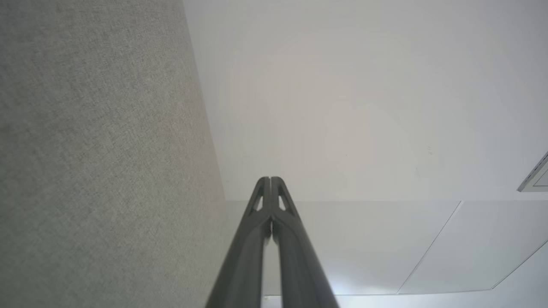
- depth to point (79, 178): 13.5 centimeters
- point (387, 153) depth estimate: 64.3 centimeters
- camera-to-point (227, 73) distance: 55.9 centimeters
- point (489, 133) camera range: 57.3 centimeters
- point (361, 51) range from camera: 49.2 centimeters
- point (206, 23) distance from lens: 49.6 centimeters
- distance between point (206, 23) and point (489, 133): 82.3 centimeters
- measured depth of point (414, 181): 69.3 centimeters
